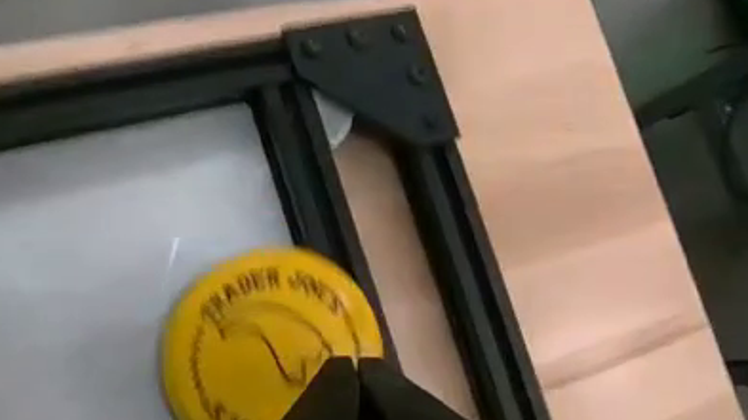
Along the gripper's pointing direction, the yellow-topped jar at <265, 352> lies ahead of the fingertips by 9.8 centimeters.
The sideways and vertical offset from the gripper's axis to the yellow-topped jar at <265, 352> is 2.4 centimeters left and 4.4 centimeters down.
